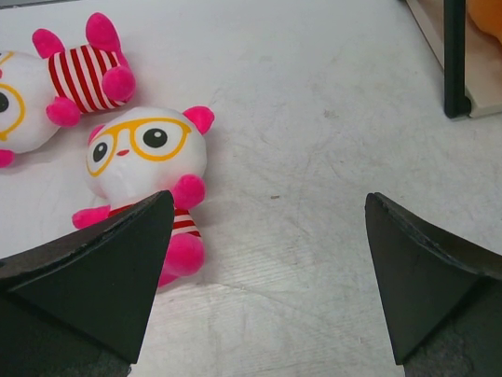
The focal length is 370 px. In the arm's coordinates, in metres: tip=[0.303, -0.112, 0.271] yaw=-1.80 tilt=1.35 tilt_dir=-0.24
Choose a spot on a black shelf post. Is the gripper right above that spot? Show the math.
Black shelf post: at (454, 22)
Spot straight below the gripper: (268, 285)
Offset right in the image ≈ 0.205 m
Offset up in the image ≈ 0.277 m
Image right, in the arm's axes = (cos(yaw), sin(yaw)) = (cos(-1.80), sin(-1.80)) = (-0.227, -0.974)
Image up, in the arm's axes = (-sin(yaw), cos(yaw)) = (0.974, -0.227)
Move = offset right * image right + offset up * image up = 0.205 * (-0.227, -0.974) + 0.277 * (0.974, -0.227) = (0.223, -0.263) m
New position = tip + move = (0.303, -0.112) + (0.223, -0.263) = (0.526, -0.375) m
Length of the move = sqrt(0.223^2 + (-0.263)^2) = 0.345 m
Lined up (within 0.02 m)? 0.345 >= 0.02, so no
